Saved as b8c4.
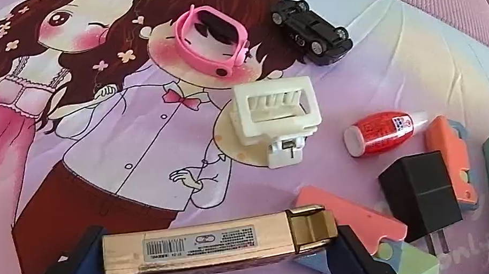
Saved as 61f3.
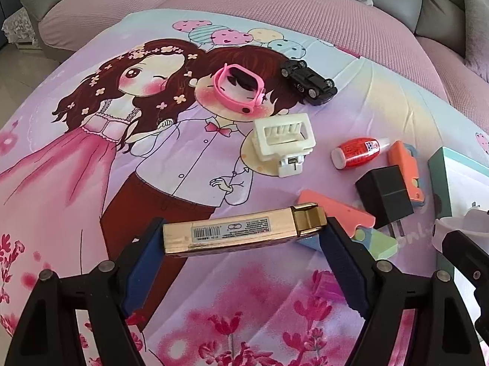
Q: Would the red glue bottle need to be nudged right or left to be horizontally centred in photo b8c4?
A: left
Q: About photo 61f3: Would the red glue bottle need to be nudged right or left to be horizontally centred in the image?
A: left
